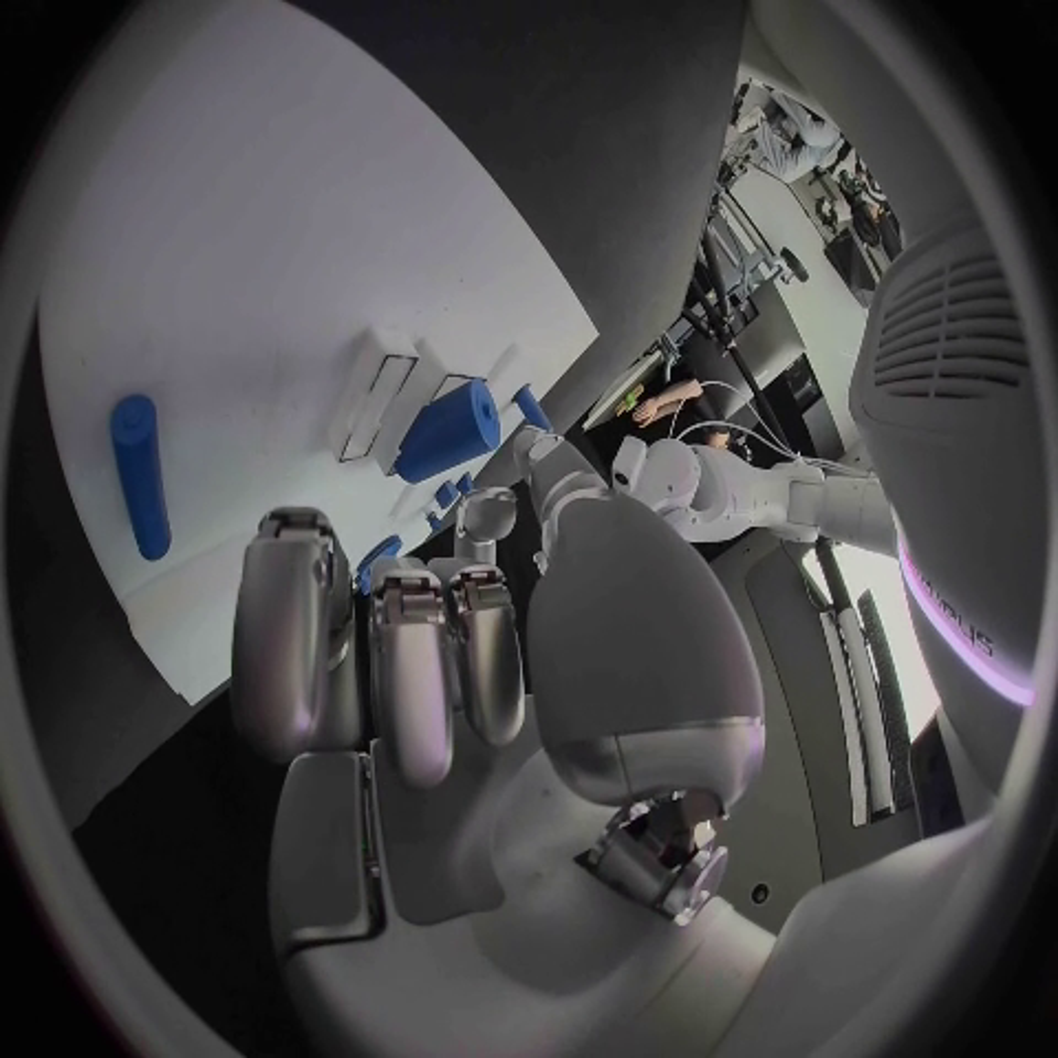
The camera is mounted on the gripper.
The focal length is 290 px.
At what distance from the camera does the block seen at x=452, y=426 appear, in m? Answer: 0.144 meters
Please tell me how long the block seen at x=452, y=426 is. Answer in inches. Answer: 2.3 inches
